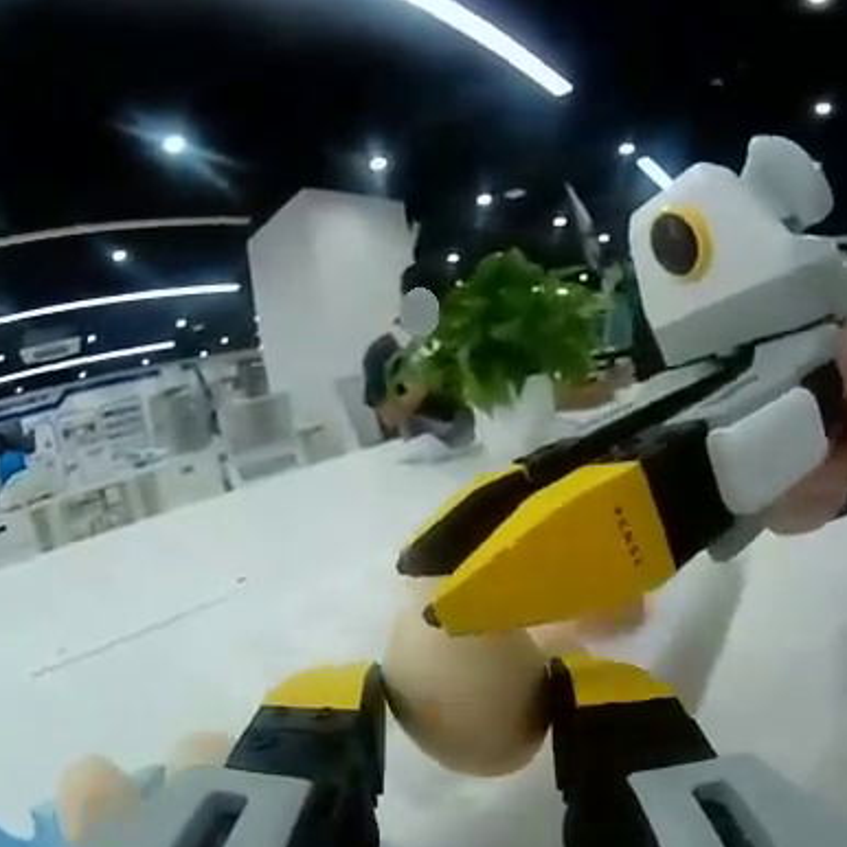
Operator: Could you tell me whether the potted plant at pixel x=514, y=332 would fit into a gap 14 centimeters wide?
Robot: No
Operator: What's the z-distance of the potted plant at pixel x=514, y=332 from the camera (centimeters)?
Robot: From where the picture was taken, the potted plant at pixel x=514, y=332 is about 67.2 centimeters away.
